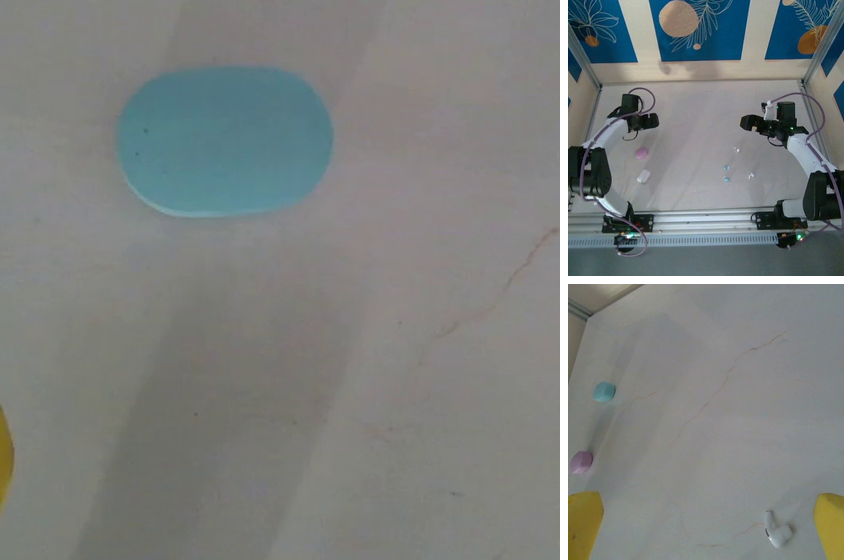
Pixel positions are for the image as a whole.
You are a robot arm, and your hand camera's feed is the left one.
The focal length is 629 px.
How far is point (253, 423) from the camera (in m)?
0.19
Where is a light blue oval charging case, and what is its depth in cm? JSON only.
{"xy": [226, 141], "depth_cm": 16.8}
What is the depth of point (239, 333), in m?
0.19
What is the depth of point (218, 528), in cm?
18.2
